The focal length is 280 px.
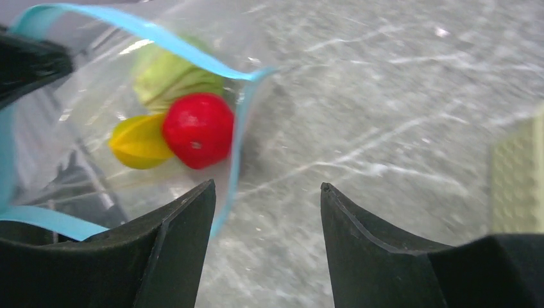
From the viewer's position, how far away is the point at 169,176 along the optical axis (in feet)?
1.139

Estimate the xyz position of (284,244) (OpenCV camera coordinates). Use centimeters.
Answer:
(0.8, 10.0, 30.6)

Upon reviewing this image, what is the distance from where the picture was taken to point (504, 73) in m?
0.305

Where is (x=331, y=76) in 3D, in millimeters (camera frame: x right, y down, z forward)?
(67, -93, 339)

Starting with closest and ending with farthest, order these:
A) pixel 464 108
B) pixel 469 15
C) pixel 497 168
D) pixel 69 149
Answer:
1. pixel 497 168
2. pixel 464 108
3. pixel 469 15
4. pixel 69 149

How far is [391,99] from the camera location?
12.63 inches

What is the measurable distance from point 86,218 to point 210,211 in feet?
0.982

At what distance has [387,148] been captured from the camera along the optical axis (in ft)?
1.014

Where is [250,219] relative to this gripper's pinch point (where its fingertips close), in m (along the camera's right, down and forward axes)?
(-0.025, 0.057, 0.169)

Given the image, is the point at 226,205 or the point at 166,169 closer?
the point at 226,205

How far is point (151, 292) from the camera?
7.5cm

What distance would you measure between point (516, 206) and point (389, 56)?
0.663 feet

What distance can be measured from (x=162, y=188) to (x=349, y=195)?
22.6 centimetres

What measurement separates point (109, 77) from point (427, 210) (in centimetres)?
44.6

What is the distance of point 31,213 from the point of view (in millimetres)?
234

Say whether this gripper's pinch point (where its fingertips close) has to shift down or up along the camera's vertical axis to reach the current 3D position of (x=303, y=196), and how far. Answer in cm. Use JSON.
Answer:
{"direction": "down", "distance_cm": 3.1}

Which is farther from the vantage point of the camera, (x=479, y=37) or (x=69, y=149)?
(x=69, y=149)

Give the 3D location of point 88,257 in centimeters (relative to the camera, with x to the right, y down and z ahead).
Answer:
(-3.5, 1.9, 5.0)

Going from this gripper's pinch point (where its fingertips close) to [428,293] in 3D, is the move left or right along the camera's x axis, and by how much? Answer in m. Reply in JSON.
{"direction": "right", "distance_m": 0.032}

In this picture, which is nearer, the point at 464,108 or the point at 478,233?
the point at 478,233

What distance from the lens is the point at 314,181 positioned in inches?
12.42

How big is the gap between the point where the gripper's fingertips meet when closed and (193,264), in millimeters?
54

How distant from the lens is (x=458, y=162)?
0.962 feet

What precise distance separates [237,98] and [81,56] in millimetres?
268

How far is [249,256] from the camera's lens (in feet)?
1.014

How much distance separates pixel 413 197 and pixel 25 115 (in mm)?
537

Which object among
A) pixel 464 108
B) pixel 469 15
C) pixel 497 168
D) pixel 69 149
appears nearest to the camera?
pixel 497 168
